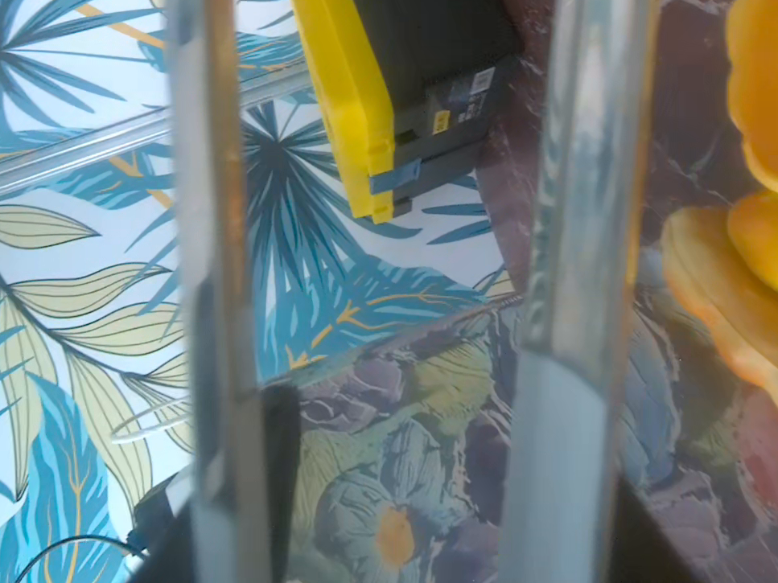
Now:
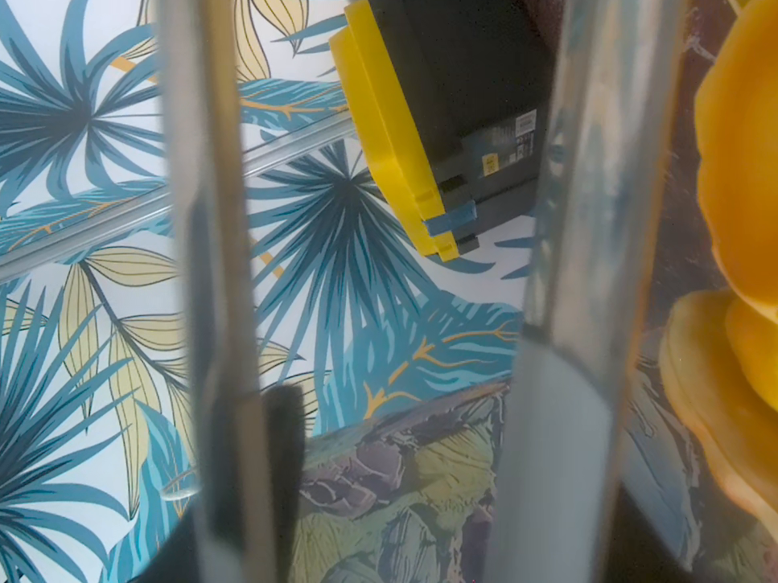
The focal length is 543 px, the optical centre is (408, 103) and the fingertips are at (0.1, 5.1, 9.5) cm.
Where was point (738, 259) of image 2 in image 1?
[772, 148]
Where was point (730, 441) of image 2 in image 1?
[740, 317]
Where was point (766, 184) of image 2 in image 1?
out of view
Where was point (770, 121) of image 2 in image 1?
out of view
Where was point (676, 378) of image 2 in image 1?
[684, 271]
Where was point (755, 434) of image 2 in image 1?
[761, 309]
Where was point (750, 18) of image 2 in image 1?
out of view
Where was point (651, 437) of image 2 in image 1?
[637, 341]
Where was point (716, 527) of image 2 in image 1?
[693, 414]
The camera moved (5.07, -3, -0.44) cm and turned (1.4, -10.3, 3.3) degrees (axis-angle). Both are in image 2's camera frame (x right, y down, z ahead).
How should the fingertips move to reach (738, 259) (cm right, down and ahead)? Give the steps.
In image 1: (772, 148)
Lens distortion: small
Without the rotation = (772, 148) rotated by (-1.4, 10.3, -3.3) degrees = (939, 142)
Shift in x = 939 - 738 = 201 px
Pixels from centre = 939 - 408 = 531 px
Depth = (focal length × move right - pixels from centre × move ahead) / shift = (543 × 5.07 - 531 × (-0.44)) / 201 = (2753.01 - (-233.64)) / 201 = 2986.65 / 201 = 14.9 cm
Right of the camera ≈ 9.1 cm
Down from the camera ≈ 4.0 cm
From the fingertips = (right, down, depth) - fingertips = (9.1, 4.0, 14.9) - (0.1, 5.1, 9.5) = (9.0, -1.1, 5.4) cm
Between the fingers? no
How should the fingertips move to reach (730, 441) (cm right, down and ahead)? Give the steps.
In image 1: (740, 317)
Lens distortion: small
Without the rotation = (740, 317) rotated by (-1.4, 10.3, -3.3) degrees = (912, 340)
Shift in x = 912 - 730 = 182 px
Pixels from centre = 912 - 408 = 504 px
Depth = (focal length × move right - pixels from centre × move ahead) / shift = (543 × 5.07 - 504 × (-0.44)) / 182 = (2753.01 - (-221.76)) / 182 = 2974.77 / 182 = 16.3 cm
Right of the camera ≈ 9.7 cm
Down from the camera ≈ 9.5 cm
From the fingertips = (right, down, depth) - fingertips = (9.7, 9.5, 16.3) - (0.1, 5.1, 9.5) = (9.6, 4.4, 6.8) cm
Between the fingers? no
